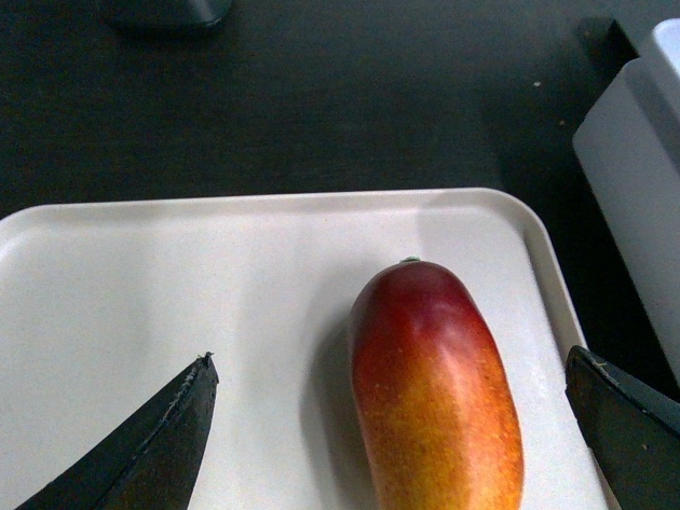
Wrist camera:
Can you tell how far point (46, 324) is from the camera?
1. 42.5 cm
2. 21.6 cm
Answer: 2
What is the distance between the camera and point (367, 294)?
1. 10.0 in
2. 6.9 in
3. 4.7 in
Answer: 2
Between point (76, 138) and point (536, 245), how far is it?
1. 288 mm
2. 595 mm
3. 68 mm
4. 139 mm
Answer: 1
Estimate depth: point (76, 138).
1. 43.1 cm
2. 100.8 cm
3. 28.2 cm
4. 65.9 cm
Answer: 3
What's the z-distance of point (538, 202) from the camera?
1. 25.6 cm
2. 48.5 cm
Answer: 1
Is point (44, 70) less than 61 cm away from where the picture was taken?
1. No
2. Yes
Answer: 2
